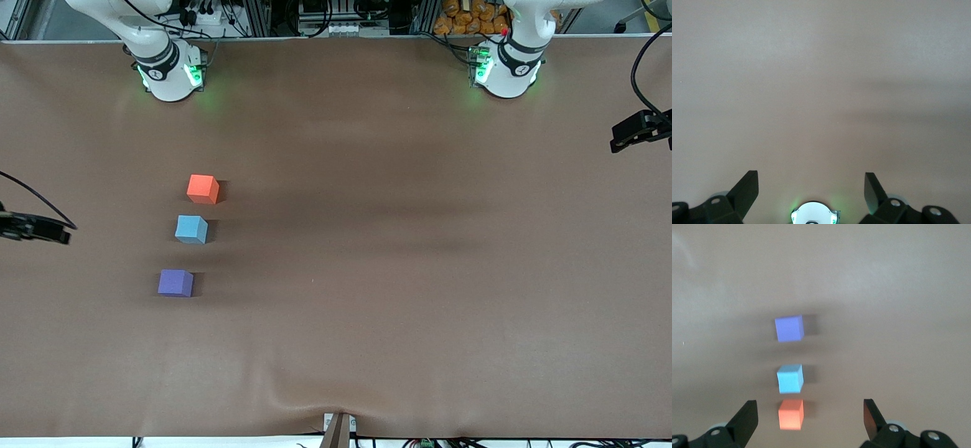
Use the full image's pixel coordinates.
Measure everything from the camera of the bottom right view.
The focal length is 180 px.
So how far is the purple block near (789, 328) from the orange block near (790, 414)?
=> About 25.6 centimeters.
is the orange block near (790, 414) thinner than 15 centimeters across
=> Yes.
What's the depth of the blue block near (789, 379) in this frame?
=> About 49.8 centimeters.
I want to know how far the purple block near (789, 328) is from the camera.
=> About 45.9 centimeters.
